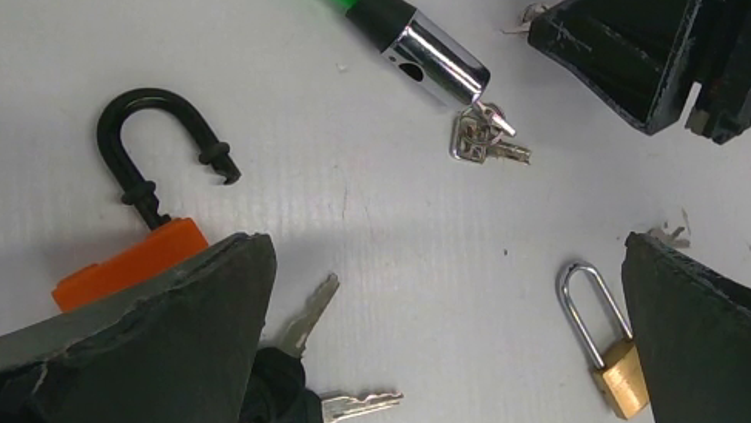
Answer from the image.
<question>If someone blew on the brass padlock from the side facing away from the middle of the photo, which way would it drift in the image, right or left? Return JSON.</question>
<answer>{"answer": "left"}</answer>
<question>If the box drawn around the brass padlock is expanded until it covers the small silver key at pixel column 338, row 406 too, which vertical edge of the box stays where it was, the left or right one? Return JSON.</question>
<answer>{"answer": "right"}</answer>
